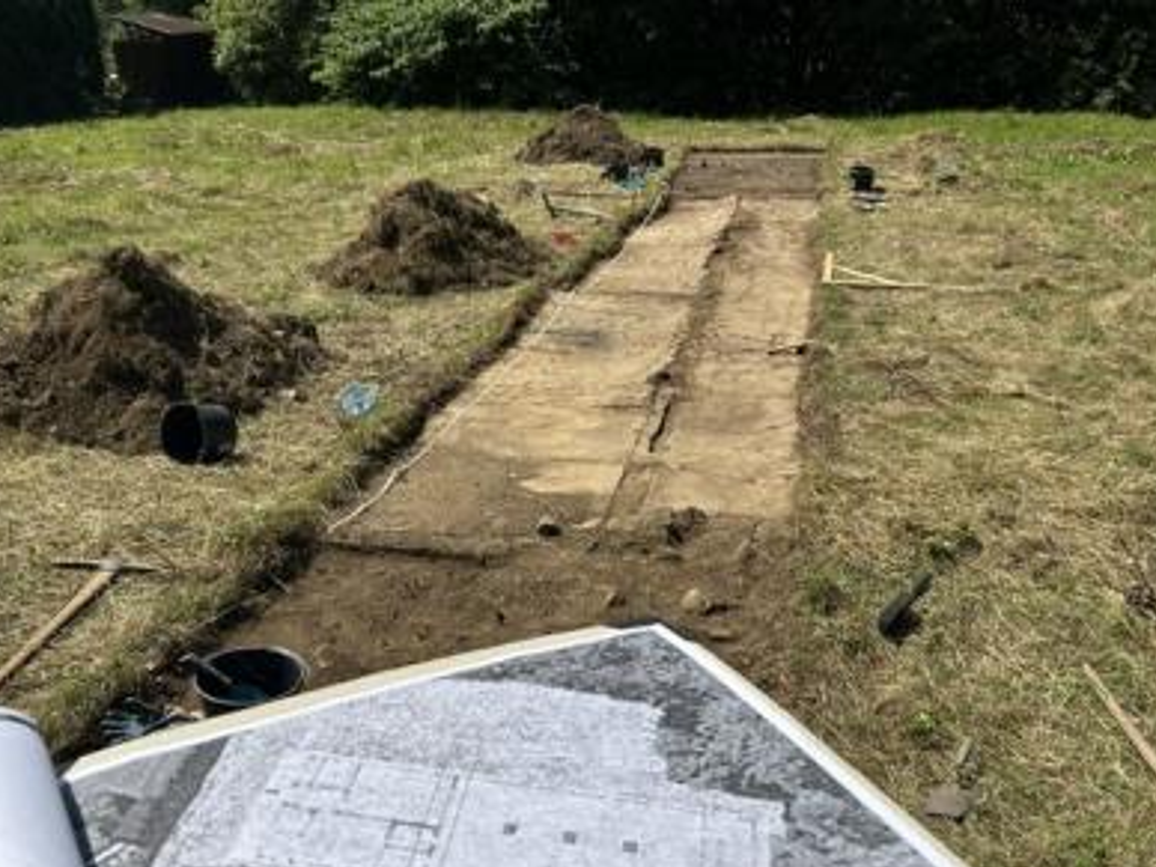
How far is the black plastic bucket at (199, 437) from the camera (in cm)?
588.3
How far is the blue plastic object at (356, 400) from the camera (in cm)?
655.5
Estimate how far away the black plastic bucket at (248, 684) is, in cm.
413.3
